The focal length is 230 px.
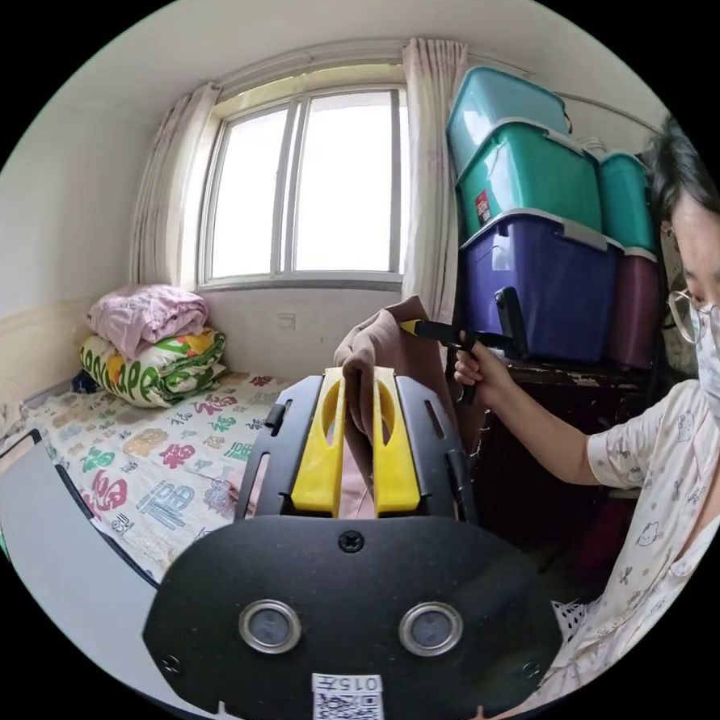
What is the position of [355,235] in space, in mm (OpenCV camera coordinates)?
(-25, -851, 1423)

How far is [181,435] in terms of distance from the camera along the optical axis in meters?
0.781

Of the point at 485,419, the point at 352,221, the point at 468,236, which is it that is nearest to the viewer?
the point at 485,419

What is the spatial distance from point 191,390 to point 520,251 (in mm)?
1668

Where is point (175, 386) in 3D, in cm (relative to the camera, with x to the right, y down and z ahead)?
(-103.7, 14.5, 101.9)

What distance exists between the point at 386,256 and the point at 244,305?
39.36 inches

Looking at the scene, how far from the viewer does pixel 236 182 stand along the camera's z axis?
140.9 centimetres

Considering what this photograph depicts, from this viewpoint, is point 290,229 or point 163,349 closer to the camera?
point 163,349

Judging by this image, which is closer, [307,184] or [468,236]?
[468,236]

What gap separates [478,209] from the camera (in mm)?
760

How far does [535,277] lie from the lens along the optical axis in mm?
489

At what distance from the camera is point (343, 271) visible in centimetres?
144.1

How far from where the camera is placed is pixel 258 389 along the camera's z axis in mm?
1318

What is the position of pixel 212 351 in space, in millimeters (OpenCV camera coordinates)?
(-988, -58, 1327)

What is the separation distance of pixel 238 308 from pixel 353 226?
3.130ft

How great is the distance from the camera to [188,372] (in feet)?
3.675

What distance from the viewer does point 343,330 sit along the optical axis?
1320mm

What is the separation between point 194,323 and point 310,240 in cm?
98.2

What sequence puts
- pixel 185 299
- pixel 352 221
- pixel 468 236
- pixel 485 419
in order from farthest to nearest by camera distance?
pixel 352 221 > pixel 185 299 > pixel 468 236 > pixel 485 419

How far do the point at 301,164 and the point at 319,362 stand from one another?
149.6cm

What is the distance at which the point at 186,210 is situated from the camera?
122.5 cm

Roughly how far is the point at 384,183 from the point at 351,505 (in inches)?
70.19

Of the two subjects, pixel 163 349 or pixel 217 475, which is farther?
pixel 163 349
